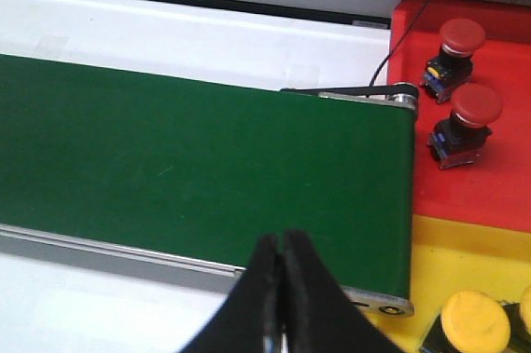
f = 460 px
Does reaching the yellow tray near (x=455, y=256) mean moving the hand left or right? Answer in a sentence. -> To line up with the yellow tray near (x=455, y=256), the gripper must shift right.
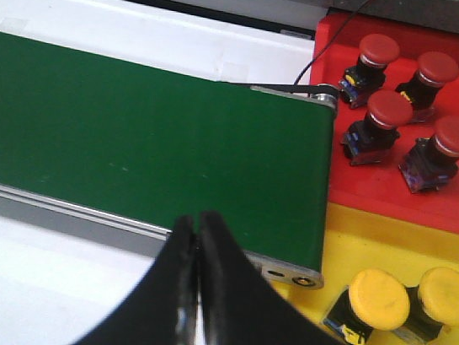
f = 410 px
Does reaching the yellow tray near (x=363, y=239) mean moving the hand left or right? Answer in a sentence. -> To line up with the yellow tray near (x=363, y=239), the gripper must shift right.
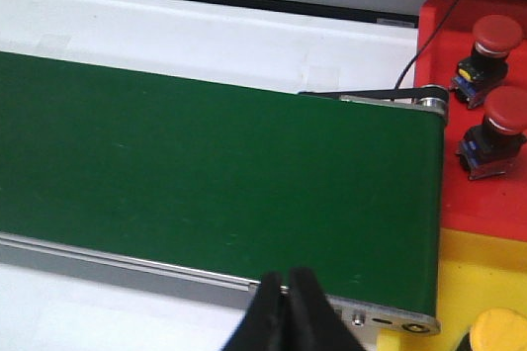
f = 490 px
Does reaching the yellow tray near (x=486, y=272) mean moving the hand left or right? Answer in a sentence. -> To line up with the yellow tray near (x=486, y=272), the gripper must shift right.
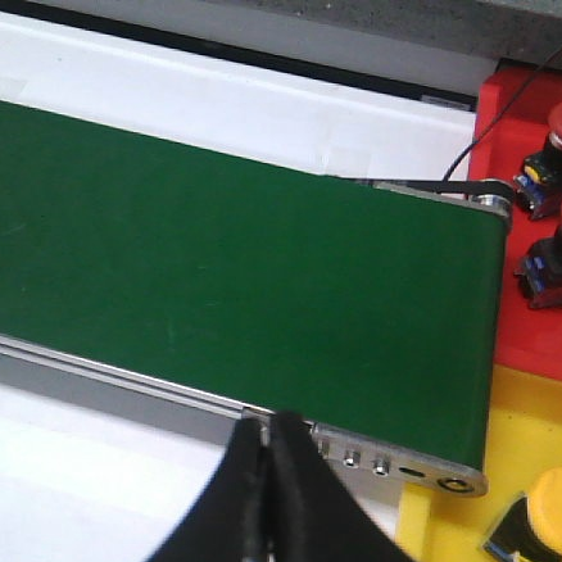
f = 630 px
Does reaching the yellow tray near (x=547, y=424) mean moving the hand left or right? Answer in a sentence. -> To line up with the yellow tray near (x=547, y=424), the gripper must shift right.
